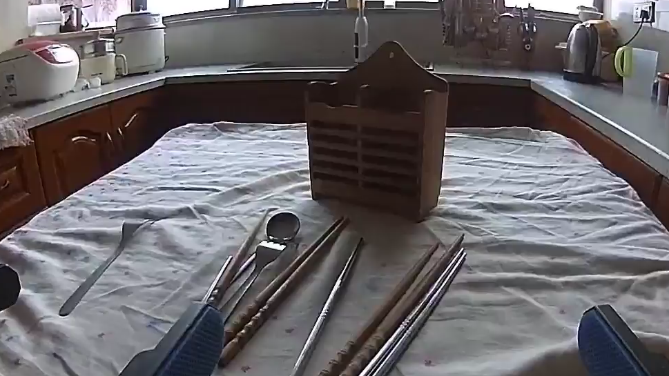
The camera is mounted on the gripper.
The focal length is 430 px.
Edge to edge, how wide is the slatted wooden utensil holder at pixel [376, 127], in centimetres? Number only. 15.7
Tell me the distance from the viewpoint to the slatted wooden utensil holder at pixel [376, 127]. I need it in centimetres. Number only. 44.2
